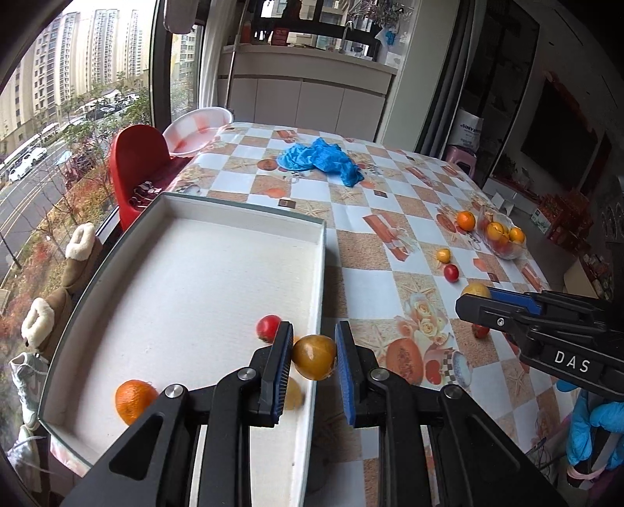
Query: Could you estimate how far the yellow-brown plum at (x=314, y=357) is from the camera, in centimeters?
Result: Its depth is about 10.2 cm.
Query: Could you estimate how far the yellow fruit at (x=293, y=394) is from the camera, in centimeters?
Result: Its depth is about 15.0 cm.
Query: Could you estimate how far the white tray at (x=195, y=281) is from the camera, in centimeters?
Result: Its depth is about 21.5 cm.
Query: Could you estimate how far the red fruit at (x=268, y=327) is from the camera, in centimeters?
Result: Its depth is about 17.9 cm.
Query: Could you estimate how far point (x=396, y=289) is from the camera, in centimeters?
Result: Its depth is about 26.2 cm.
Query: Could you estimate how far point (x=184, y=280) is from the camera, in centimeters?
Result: Its depth is about 21.2 cm.
